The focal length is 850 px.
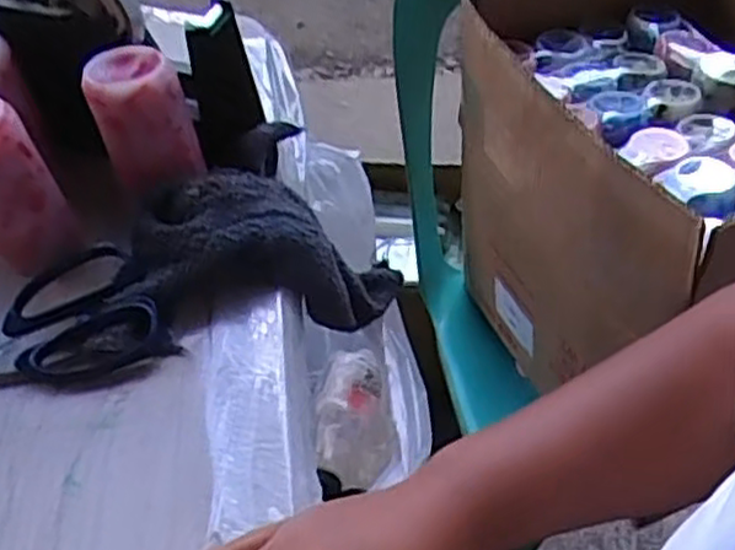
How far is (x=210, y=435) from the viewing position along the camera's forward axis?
0.439m

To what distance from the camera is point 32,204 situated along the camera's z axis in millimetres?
511

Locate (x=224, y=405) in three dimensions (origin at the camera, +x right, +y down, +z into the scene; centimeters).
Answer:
(-7.4, 6.9, 45.0)

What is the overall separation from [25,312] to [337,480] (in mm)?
237

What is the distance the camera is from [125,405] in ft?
1.505

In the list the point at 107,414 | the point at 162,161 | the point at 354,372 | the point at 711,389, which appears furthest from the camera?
the point at 354,372

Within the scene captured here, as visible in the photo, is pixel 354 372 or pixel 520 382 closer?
pixel 354 372

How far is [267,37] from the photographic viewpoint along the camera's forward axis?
70.8cm

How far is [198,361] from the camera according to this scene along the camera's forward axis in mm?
472

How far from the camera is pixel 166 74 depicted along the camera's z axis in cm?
50.5

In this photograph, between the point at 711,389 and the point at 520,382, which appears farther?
the point at 520,382

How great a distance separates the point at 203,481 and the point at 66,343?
12.1 centimetres

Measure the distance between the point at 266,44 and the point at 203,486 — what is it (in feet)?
1.312

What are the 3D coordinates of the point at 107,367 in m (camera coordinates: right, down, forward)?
(-0.138, 0.051, 0.475)

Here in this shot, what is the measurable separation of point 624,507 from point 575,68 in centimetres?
45.2

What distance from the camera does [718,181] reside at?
59.0 centimetres

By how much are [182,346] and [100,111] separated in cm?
14.0

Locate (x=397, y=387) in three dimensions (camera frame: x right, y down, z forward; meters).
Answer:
(0.020, 0.074, 0.548)

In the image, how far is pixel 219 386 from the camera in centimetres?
46.0

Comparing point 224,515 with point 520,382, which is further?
point 520,382

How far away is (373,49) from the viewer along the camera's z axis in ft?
7.294

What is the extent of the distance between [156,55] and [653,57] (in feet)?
1.475

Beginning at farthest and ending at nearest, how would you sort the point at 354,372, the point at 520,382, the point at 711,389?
the point at 520,382
the point at 354,372
the point at 711,389
